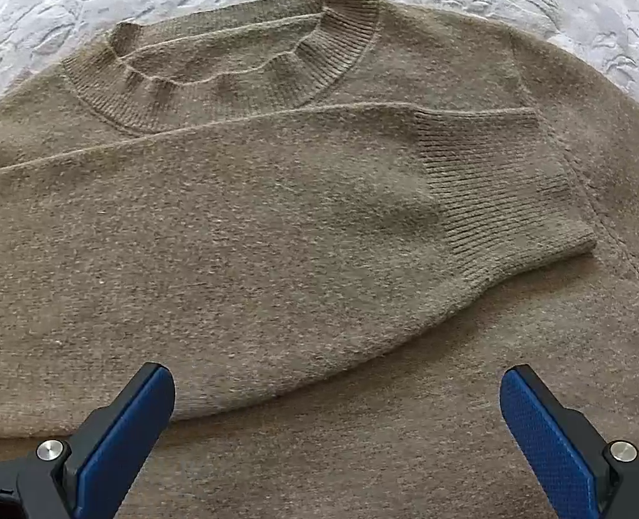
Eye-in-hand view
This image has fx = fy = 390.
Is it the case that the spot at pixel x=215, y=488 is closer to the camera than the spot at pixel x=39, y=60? Yes.
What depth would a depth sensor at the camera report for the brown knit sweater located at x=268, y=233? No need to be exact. I'd say 16 centimetres.
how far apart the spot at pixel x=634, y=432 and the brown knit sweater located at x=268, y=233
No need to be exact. Approximately 20 centimetres.
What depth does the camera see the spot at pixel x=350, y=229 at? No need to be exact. Roughly 16 centimetres from the viewpoint.
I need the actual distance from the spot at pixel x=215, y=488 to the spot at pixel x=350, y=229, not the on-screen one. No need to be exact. About 12 centimetres apart.
